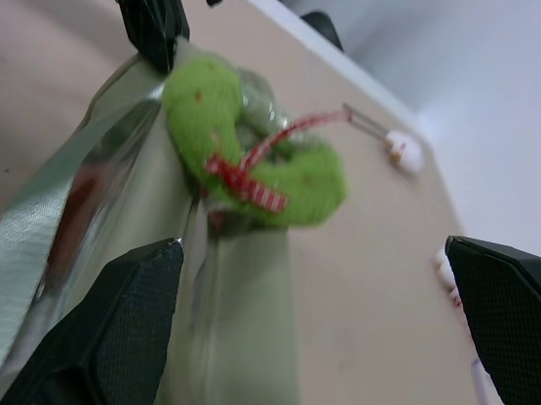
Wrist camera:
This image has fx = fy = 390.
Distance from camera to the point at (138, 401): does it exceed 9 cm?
No
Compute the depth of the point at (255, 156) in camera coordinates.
Roughly 14.4 cm
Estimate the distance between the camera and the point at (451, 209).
Roughly 74.1 cm
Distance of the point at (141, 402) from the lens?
Roughly 7.2 cm
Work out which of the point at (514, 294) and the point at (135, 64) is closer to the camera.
The point at (514, 294)
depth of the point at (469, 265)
Roughly 8.8 cm
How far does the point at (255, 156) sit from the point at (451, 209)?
Roughly 69.8 cm
